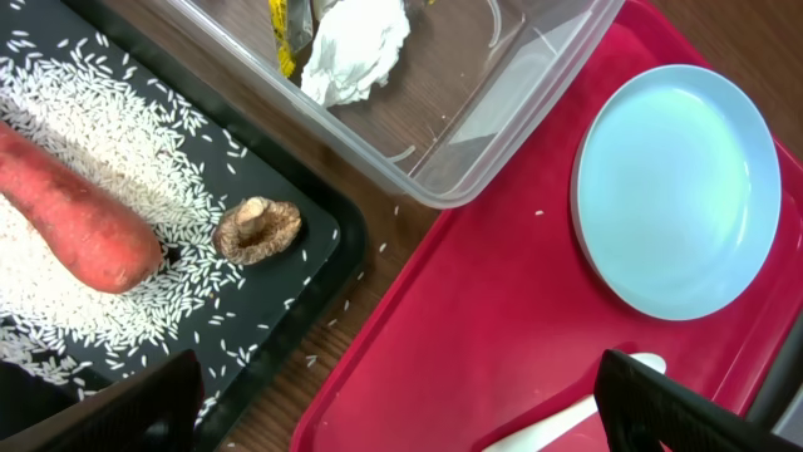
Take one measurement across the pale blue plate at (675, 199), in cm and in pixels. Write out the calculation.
True size ≈ 18.9 cm
Edge pixels: (665, 318), (688, 65)
Apparent size = √((688 − 665)² + (318 − 65)²) = 254 px
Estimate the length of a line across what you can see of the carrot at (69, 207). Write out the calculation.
True size ≈ 3.3 cm
Edge pixels: (46, 242), (88, 181)
Apparent size = √((88 − 46)² + (242 − 181)²) = 74 px
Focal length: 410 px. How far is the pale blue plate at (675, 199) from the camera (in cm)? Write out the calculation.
Depth = focal length × true size / apparent size = 410 × 18.9 / 254 = 30.5 cm
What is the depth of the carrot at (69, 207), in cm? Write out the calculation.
Depth = focal length × true size / apparent size = 410 × 3.3 / 74 = 18.3 cm
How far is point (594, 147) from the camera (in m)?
0.29
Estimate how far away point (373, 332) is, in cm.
25.1
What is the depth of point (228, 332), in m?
0.24
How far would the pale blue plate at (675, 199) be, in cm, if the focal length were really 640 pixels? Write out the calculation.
Depth = focal length × true size / apparent size = 640 × 18.9 / 254 = 47.6 cm
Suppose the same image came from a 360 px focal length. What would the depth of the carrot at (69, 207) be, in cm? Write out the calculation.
Depth = focal length × true size / apparent size = 360 × 3.3 / 74 = 16.1 cm
